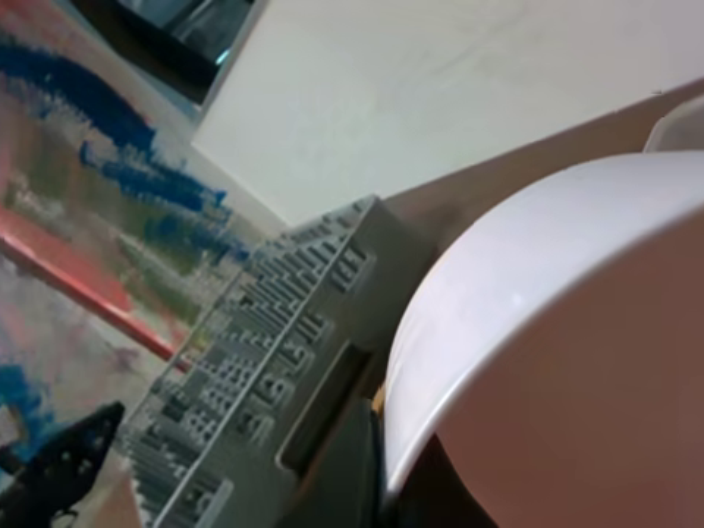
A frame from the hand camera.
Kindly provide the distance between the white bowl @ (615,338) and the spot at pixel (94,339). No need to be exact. 115 cm
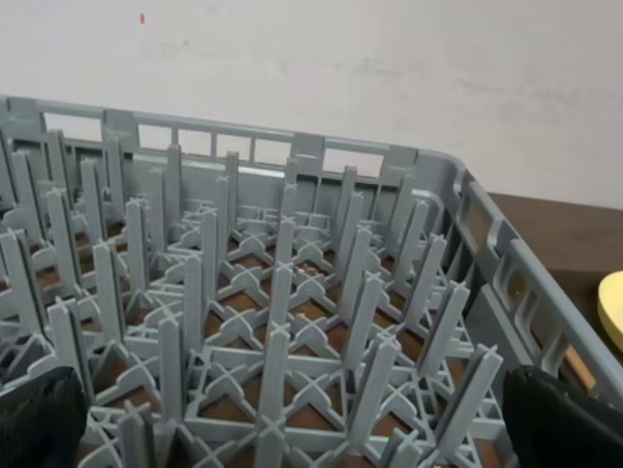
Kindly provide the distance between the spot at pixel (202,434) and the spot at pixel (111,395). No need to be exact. 6 cm
